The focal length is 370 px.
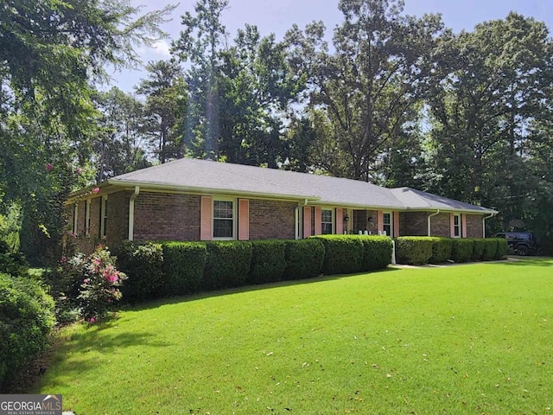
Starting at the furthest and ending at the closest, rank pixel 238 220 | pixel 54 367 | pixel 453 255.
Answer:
pixel 453 255 → pixel 238 220 → pixel 54 367

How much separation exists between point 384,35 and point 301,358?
101 ft

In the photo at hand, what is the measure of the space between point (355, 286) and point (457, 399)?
259 inches

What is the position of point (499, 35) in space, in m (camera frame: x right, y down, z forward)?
(16.24, -12.53, 27.25)

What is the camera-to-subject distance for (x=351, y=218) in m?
17.9

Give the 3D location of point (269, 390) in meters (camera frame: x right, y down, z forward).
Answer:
(-0.08, 1.93, 3.96)

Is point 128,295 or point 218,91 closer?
point 128,295

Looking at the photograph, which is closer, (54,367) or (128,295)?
(54,367)

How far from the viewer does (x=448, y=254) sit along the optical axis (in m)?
18.1

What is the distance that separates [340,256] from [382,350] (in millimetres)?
8419

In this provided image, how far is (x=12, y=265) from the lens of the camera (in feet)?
24.9

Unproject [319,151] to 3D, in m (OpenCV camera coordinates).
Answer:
(3.98, -5.19, 34.91)

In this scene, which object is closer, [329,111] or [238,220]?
[238,220]

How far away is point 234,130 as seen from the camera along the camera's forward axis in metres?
30.1

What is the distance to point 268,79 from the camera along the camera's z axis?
104 feet

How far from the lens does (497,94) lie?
26703 mm

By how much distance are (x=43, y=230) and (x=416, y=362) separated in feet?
24.6

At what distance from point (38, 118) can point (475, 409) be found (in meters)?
9.52

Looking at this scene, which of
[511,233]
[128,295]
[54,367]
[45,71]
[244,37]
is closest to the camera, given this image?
[54,367]

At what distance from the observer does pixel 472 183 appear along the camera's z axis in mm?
27469

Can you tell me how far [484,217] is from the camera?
23.2m

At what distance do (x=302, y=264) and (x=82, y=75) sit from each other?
8.06m

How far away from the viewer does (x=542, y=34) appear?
85.0 ft
